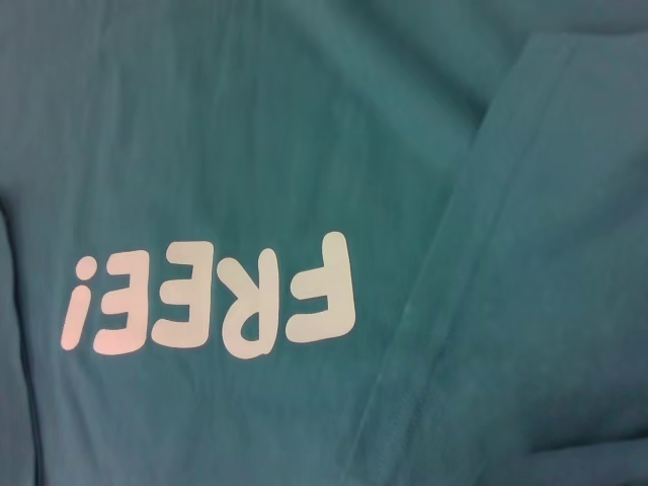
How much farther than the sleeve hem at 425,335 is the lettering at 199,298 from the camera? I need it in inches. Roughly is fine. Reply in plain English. Close to 2 inches.
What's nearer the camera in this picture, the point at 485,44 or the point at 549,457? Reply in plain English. Looks like the point at 549,457.
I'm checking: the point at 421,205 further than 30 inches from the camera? no
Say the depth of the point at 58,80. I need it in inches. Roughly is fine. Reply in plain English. About 16 inches.
